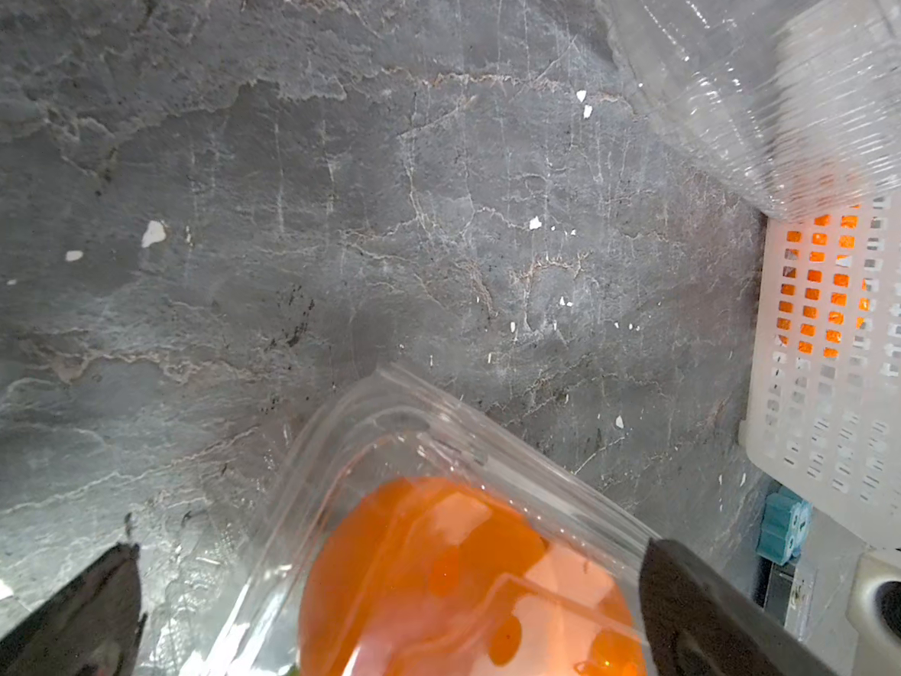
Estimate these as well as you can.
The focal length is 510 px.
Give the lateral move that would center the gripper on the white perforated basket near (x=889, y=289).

right by 262 millimeters

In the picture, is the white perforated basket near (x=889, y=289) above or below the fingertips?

above

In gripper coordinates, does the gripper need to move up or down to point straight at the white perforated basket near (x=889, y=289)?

down

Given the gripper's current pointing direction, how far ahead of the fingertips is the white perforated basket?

about 181 millimeters

